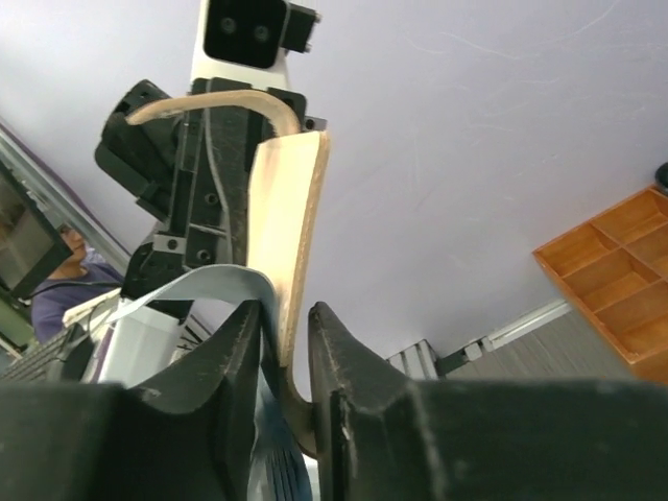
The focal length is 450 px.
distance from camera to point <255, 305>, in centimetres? 13.2 centimetres
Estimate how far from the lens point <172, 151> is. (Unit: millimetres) 296 millimetres
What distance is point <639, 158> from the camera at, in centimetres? 65.9 centimetres
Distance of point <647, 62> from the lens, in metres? 0.604 metres
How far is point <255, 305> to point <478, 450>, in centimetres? 10.6 centimetres
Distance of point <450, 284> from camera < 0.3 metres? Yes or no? No
